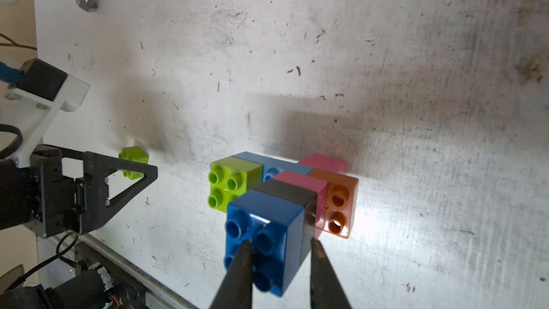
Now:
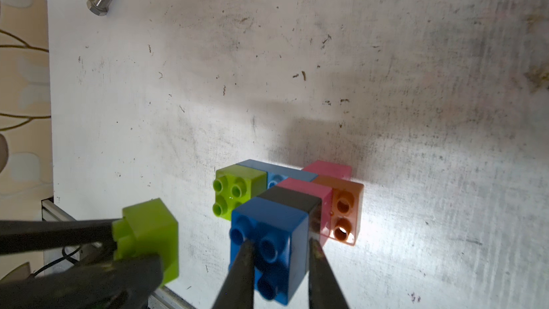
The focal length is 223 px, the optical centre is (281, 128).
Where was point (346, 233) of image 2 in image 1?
[340, 226]
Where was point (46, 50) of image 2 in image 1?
[34, 48]
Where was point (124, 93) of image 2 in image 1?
[116, 91]
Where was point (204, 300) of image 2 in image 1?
[202, 297]
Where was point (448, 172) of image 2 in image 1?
[442, 164]
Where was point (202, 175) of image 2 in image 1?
[198, 172]
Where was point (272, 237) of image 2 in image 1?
[268, 230]
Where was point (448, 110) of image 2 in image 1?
[441, 103]
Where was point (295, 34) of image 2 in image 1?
[289, 29]
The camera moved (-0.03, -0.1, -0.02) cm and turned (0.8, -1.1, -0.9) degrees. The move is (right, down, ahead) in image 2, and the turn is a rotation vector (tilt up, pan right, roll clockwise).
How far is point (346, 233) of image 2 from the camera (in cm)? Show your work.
In image 1: (340, 226)
Lens distortion: small, but non-square pixels can throw off triangulation
Estimated depth ~ 14.4 cm
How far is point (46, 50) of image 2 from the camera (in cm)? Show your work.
In image 1: (34, 48)
Lens distortion: small, but non-square pixels can throw off triangulation
Estimated depth ~ 49.7 cm
